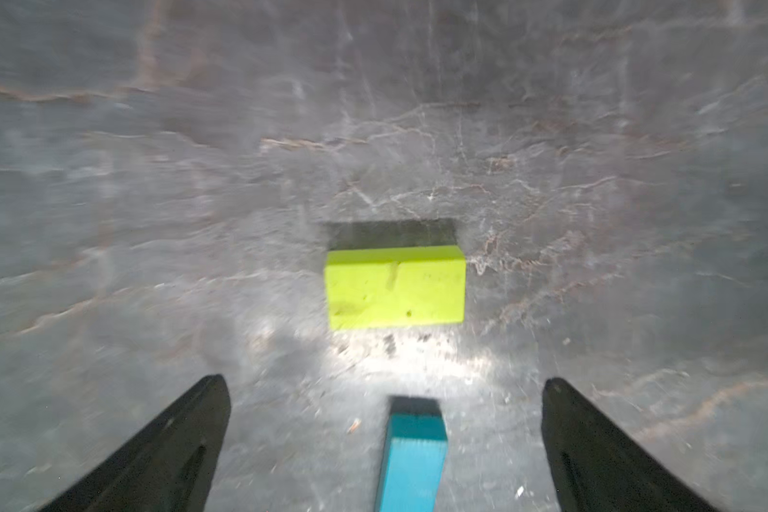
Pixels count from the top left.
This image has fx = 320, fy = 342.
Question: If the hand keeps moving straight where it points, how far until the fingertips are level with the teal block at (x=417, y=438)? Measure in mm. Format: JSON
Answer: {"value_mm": 35}

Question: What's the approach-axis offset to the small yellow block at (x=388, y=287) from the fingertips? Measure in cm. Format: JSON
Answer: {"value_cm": 4.7}

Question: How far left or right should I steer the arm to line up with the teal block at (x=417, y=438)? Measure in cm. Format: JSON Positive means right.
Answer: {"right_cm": 1.8}

